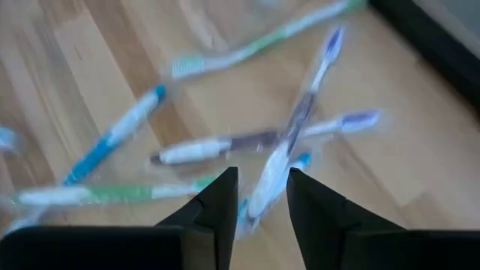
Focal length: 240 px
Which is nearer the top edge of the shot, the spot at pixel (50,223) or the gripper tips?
The gripper tips

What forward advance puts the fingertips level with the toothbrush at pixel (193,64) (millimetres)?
136 mm

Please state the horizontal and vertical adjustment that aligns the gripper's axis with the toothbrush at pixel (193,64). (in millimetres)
Left by 53 mm / up by 38 mm

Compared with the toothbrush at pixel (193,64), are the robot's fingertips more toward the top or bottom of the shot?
Bottom

